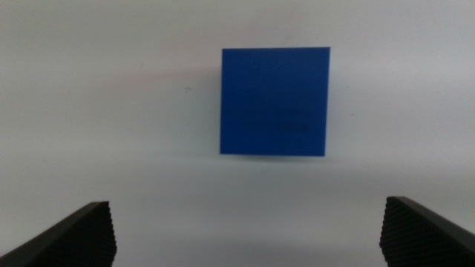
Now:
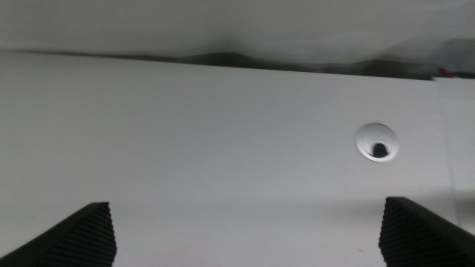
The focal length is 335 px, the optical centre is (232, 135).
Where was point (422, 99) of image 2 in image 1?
out of view
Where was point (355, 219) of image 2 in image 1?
out of view
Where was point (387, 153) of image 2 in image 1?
out of view
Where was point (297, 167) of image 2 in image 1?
out of view
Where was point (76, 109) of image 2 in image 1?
out of view
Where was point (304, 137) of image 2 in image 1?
out of view
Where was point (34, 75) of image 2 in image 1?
out of view
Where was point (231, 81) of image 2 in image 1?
out of view
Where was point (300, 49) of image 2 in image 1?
out of view
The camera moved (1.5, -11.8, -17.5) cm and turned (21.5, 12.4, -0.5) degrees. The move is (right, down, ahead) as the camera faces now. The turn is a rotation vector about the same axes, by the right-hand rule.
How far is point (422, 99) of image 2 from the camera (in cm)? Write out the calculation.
Match in image 1: out of view, so can't triangulate
Depth ≈ 47.5 cm
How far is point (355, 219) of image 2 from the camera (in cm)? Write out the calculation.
Match in image 1: out of view, so can't triangulate
Depth ≈ 41.4 cm
